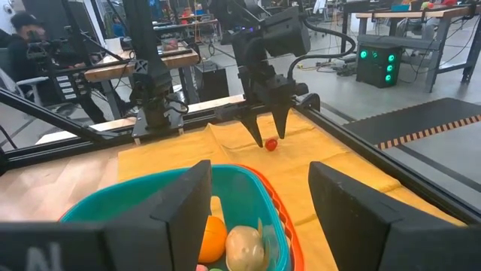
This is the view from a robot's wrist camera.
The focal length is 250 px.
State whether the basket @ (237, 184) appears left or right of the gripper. Left
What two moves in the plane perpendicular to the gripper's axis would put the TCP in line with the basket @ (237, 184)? Left 1 centimetre, then down 11 centimetres
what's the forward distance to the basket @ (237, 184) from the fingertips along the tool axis 16 centimetres
